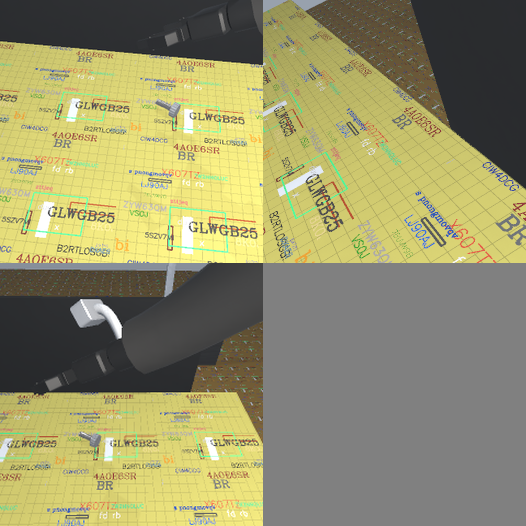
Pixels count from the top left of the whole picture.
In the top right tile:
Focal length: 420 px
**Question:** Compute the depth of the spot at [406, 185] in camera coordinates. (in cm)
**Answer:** 42.2 centimetres

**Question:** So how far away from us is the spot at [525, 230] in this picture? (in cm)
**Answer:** 33.1 centimetres

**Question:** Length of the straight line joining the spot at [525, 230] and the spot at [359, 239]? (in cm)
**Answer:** 15.0 centimetres

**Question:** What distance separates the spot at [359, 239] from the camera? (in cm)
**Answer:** 38.3 centimetres

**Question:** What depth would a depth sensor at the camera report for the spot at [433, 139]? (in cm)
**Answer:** 46.8 centimetres

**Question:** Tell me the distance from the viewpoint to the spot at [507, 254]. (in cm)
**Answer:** 31.9 centimetres

